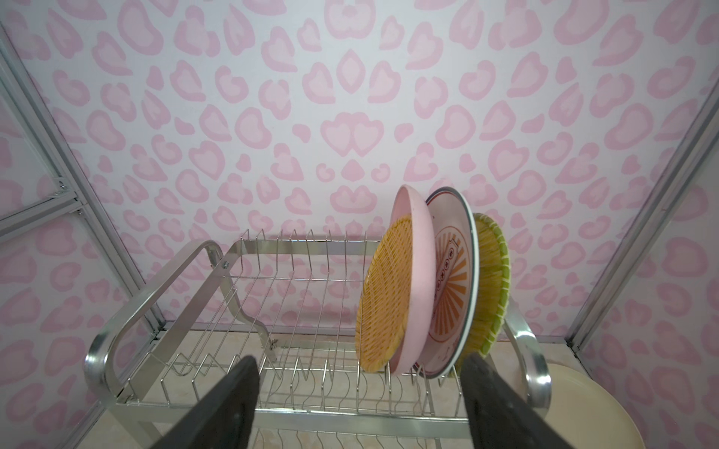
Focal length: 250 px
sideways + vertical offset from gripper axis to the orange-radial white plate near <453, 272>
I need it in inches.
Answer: 3.9in to the right, 2.6in down.
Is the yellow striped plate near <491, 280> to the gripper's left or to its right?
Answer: Right.
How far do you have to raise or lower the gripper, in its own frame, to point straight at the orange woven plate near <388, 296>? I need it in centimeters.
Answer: 12.3cm down.
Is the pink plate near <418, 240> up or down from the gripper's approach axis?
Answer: Down.
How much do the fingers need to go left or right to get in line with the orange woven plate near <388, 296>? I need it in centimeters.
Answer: 4.2cm to the right.
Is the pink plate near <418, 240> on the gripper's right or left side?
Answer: Right.
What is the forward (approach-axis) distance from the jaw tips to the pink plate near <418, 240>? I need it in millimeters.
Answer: 132mm.
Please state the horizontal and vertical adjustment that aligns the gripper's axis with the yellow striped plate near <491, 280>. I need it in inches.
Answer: 5.1in to the right, 2.5in down.
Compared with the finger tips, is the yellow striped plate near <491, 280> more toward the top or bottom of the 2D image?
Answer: Top.
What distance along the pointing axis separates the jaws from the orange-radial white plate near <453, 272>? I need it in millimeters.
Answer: 143mm.
